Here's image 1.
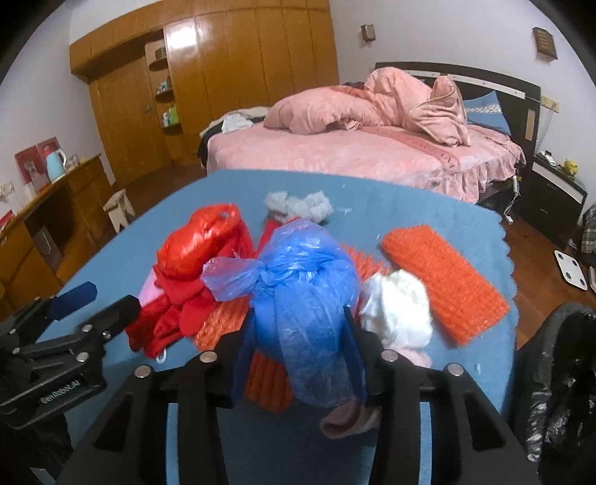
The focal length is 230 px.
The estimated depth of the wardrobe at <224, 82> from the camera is 85.1 inches.
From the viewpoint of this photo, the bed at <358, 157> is 23.8 inches away.
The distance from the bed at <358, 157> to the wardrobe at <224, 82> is 105.3 inches.
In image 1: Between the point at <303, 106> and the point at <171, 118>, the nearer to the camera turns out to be the point at <303, 106>.
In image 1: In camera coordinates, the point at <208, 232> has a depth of 7.0 inches.
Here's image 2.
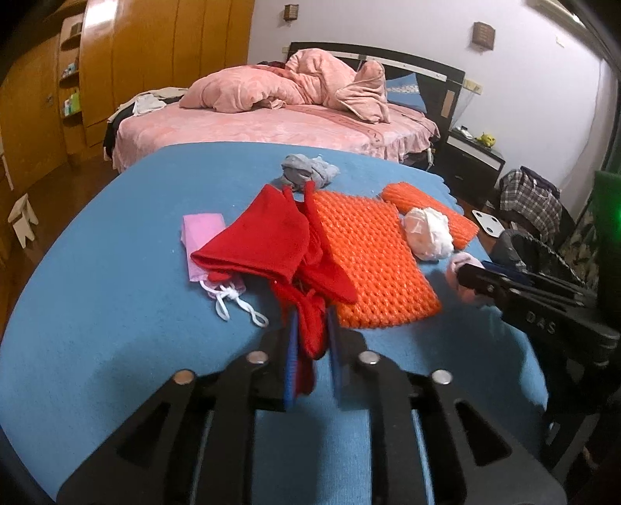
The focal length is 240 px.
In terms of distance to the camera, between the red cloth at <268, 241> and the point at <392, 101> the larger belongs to the point at <392, 101>.
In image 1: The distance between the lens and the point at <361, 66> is 86.7 inches.
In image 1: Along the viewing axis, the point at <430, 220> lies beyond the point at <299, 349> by 6.1 inches.
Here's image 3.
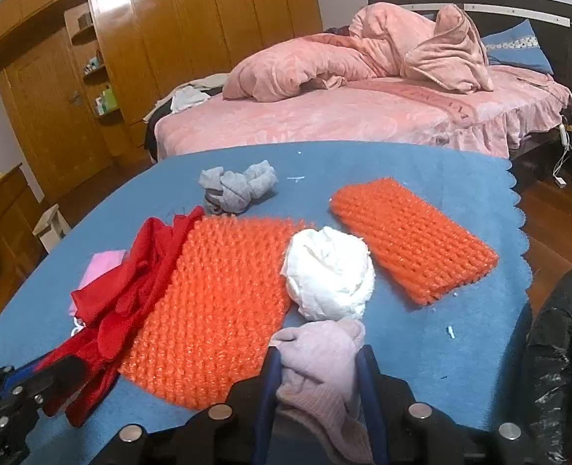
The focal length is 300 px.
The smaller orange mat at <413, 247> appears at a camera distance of 6.9 inches.
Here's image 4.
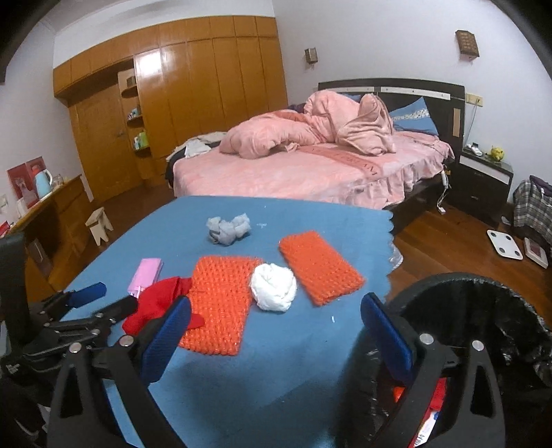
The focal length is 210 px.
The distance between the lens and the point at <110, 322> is 5.0 inches.
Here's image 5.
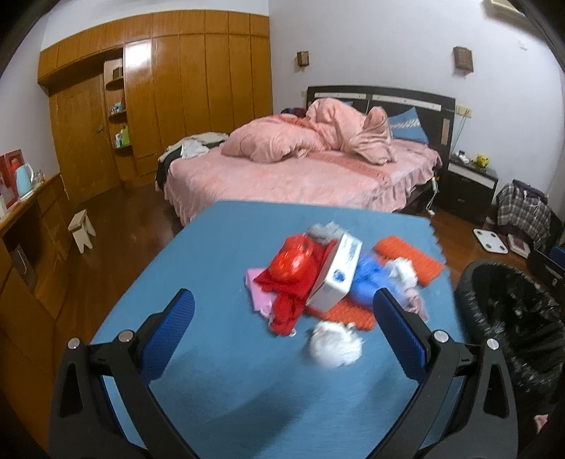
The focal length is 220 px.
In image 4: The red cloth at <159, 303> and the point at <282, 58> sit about 156.7 inches from each other.
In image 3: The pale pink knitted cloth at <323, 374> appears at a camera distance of 3.9 inches.
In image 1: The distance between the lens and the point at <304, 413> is 4.6 inches.
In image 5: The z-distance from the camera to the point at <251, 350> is 9.5 inches.
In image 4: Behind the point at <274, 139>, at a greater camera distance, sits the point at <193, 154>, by 17.8 inches.
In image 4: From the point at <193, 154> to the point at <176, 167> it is 7.3 inches.
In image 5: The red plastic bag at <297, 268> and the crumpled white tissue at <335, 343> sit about 4.5 inches from each other.
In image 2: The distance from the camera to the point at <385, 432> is 1.7 inches.
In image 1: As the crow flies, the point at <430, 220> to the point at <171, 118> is 124.7 inches.
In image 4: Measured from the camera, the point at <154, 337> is 2.7 inches away.
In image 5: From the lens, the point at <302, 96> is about 108.2 inches away.
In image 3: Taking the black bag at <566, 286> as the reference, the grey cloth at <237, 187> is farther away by 6.2 inches.
